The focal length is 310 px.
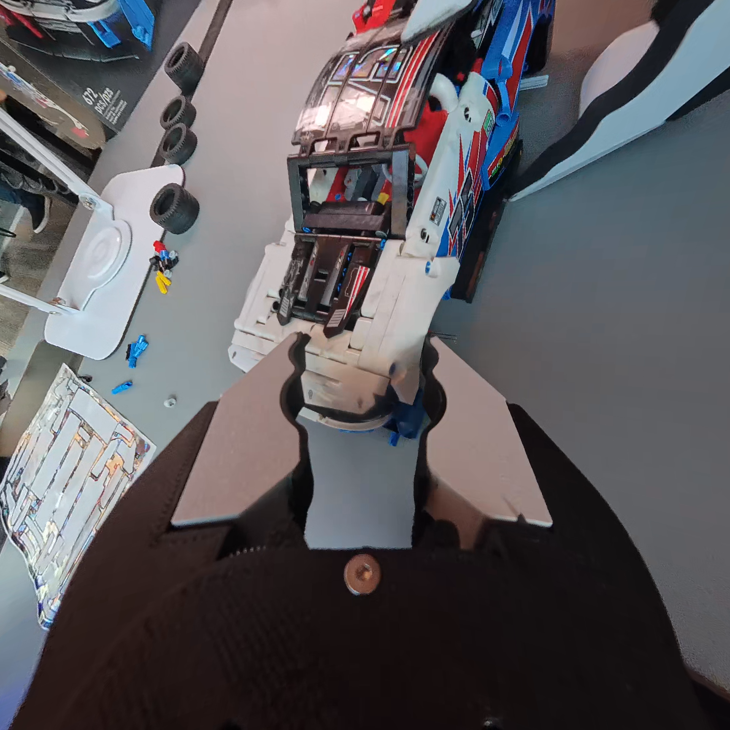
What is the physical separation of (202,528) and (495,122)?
0.21 metres

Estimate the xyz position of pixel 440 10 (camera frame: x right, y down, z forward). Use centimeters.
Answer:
(2.8, -13.2, 11.4)

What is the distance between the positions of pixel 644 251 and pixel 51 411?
0.51 metres

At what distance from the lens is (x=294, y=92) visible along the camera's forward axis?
288 mm

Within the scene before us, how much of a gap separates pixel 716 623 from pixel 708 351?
0.10 meters

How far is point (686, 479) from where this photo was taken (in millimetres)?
122

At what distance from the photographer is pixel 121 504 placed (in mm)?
64

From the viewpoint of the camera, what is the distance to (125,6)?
37.5cm

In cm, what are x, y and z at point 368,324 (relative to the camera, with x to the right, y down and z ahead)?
(0.1, -1.9, 14.2)

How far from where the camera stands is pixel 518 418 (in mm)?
87

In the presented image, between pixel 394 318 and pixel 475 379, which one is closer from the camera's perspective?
pixel 475 379

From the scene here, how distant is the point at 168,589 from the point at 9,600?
0.41 m

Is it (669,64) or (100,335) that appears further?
(100,335)

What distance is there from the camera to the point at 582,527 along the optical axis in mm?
61

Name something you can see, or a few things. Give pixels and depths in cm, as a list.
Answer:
- partly built Lego race car (379,245): 14.8 cm
- grey table (592,355): 14.5 cm
- stand (94,276): 33.6 cm
- shiny sticker sheet (67,474): 28.9 cm

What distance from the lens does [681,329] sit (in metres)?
0.13

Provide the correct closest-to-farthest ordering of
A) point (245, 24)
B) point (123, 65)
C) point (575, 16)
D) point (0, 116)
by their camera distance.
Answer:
point (575, 16) < point (0, 116) < point (245, 24) < point (123, 65)

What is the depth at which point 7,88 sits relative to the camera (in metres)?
0.37
